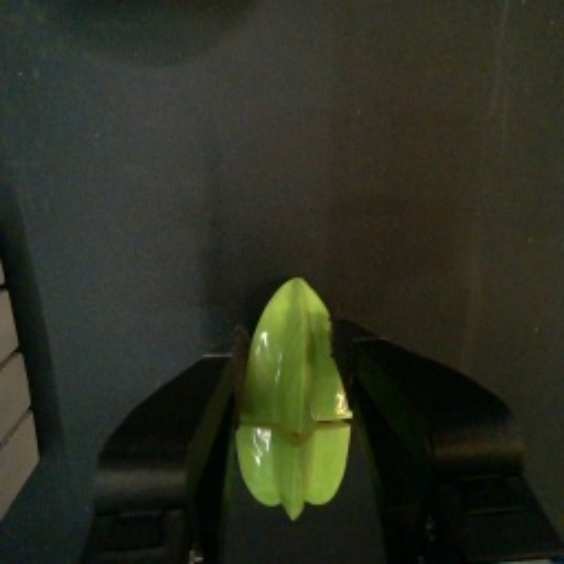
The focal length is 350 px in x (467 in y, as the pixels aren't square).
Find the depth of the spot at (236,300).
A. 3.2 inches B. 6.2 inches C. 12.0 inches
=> B
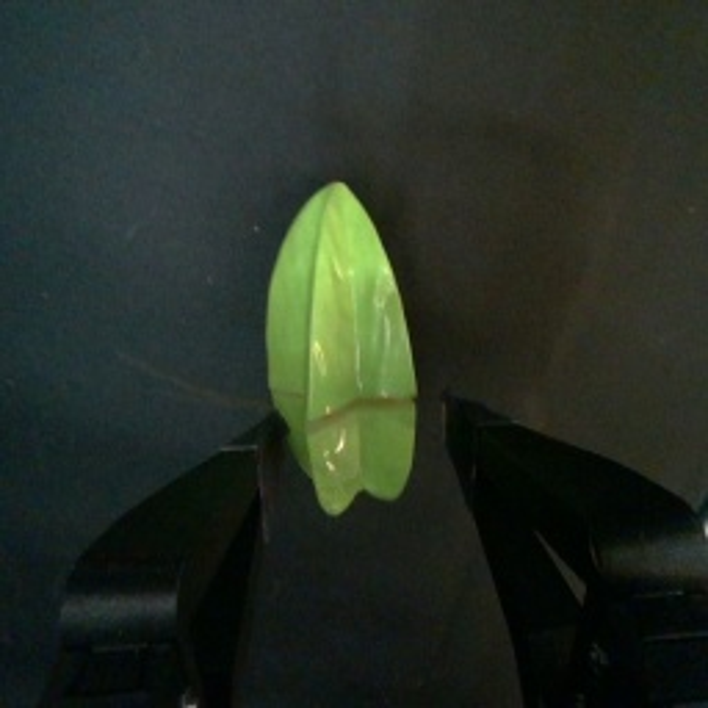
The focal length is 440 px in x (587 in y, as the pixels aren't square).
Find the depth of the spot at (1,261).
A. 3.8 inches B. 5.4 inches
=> B
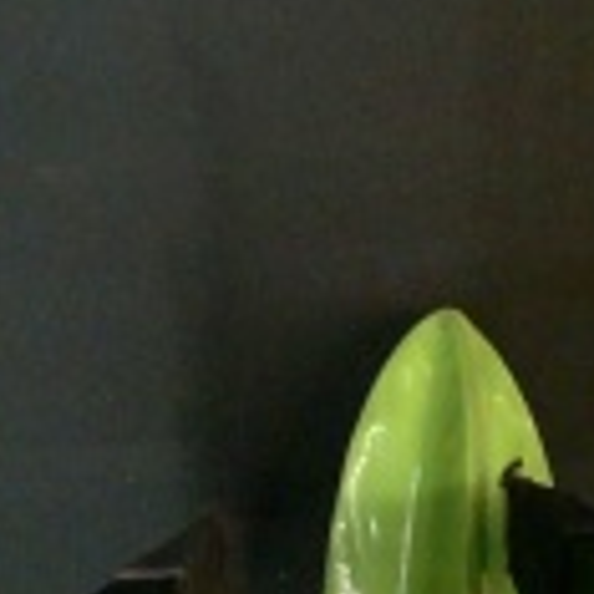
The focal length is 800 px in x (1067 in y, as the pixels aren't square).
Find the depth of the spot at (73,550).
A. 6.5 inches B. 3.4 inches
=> A
